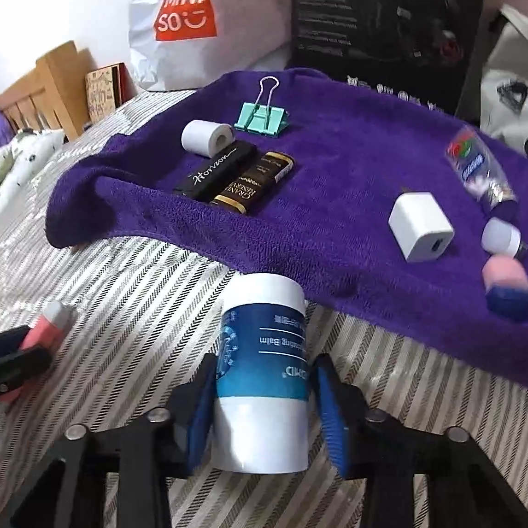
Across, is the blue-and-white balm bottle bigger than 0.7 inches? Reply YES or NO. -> YES
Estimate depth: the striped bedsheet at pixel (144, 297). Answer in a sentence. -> The striped bedsheet sits 5.8 inches from the camera.
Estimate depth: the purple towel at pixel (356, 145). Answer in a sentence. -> In this image, the depth of the purple towel at pixel (356, 145) is roughly 8.0 inches.
